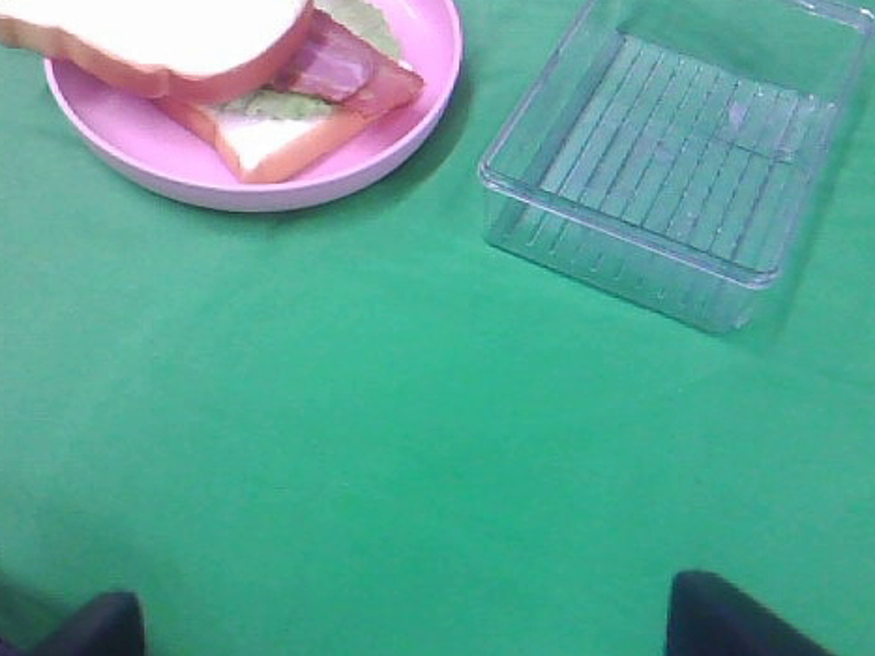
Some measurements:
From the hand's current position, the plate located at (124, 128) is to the left.
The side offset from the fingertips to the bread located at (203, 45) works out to eighty millimetres to the left.
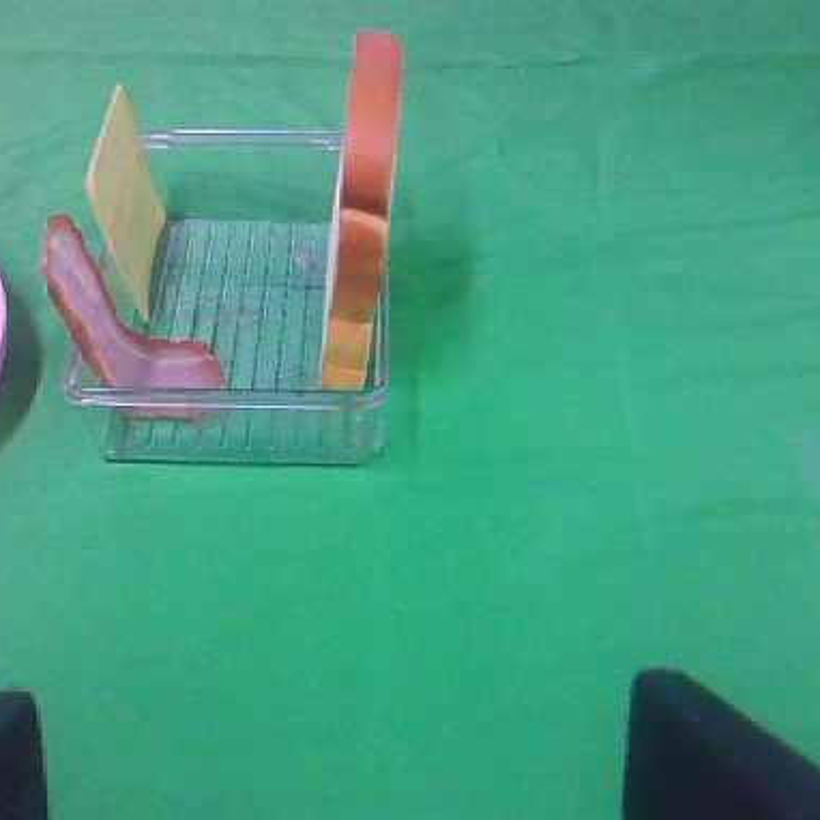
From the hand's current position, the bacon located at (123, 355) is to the left.
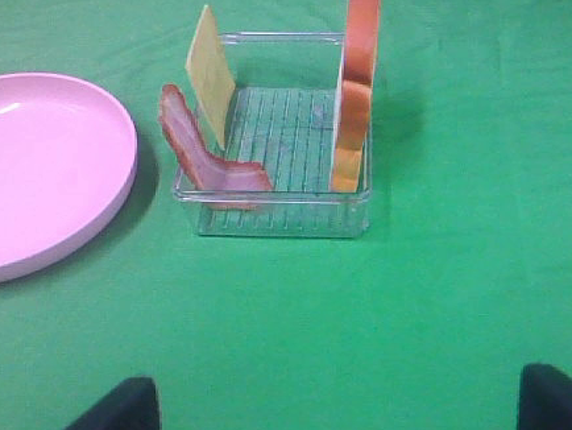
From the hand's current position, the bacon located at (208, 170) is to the left.
